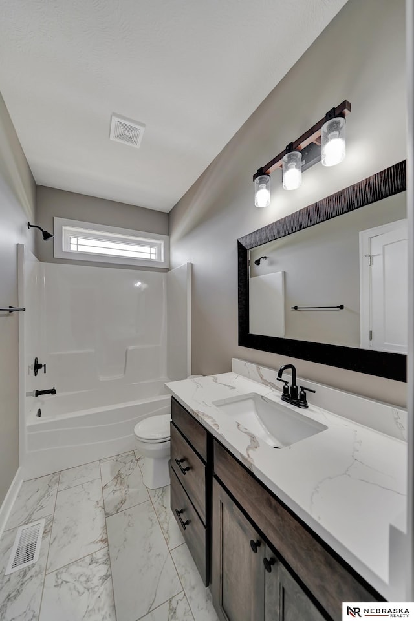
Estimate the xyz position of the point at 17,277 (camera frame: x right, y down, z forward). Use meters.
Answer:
(-1.42, -0.25, 1.81)

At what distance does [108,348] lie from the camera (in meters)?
2.80

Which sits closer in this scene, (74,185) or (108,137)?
(108,137)

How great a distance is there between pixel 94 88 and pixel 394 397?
2.18 meters

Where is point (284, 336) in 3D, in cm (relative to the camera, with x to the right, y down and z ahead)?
(44, 14, 135)

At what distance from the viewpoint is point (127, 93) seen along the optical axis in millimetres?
1441

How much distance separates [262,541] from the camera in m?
0.72

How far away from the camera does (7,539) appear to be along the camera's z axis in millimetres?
1373

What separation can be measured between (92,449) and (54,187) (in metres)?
2.61

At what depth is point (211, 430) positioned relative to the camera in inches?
37.6

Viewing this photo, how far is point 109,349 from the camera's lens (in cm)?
280

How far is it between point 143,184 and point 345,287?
2.24 m

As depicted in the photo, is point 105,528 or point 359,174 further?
point 105,528

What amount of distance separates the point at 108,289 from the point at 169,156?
1.55m

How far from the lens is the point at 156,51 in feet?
4.01

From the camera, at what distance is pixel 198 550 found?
3.61 feet

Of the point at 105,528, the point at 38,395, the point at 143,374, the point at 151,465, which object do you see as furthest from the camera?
the point at 143,374

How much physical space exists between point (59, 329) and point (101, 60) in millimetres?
2230

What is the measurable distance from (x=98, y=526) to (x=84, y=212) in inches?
110

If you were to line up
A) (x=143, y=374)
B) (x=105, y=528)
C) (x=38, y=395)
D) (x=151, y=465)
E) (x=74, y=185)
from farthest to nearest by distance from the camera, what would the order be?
1. (x=143, y=374)
2. (x=74, y=185)
3. (x=38, y=395)
4. (x=151, y=465)
5. (x=105, y=528)

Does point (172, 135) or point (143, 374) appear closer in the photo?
point (172, 135)

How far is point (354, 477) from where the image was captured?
674 mm

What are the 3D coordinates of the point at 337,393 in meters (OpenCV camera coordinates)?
(0.56, 0.36, 1.04)
